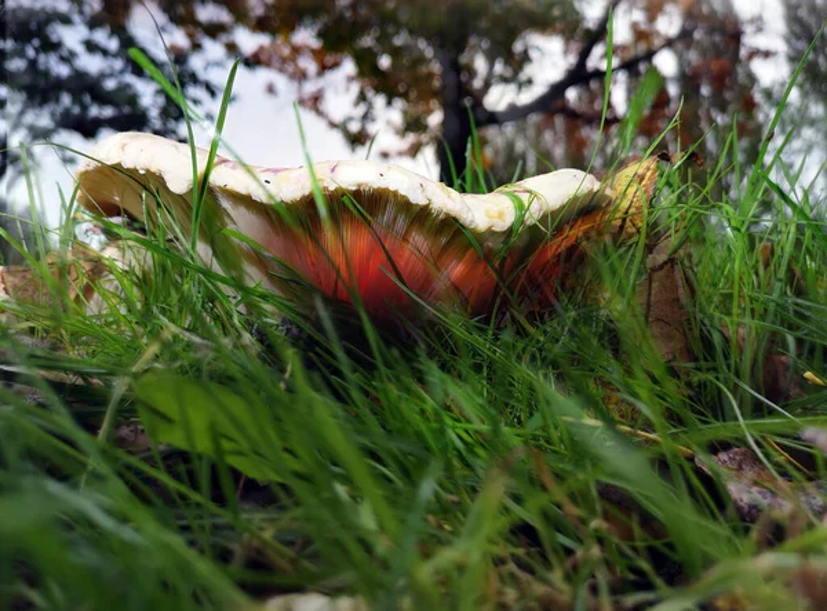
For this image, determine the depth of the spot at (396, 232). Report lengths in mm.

218 millimetres, roughly.

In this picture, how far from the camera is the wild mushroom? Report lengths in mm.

It's 219 millimetres away.

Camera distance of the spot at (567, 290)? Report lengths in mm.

I'd estimate 241 millimetres.

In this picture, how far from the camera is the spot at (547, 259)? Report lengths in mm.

I'd say 242 millimetres.

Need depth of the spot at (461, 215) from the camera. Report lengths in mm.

I'd say 207 millimetres.

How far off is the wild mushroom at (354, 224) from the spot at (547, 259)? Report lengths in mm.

About 55 millimetres apart.

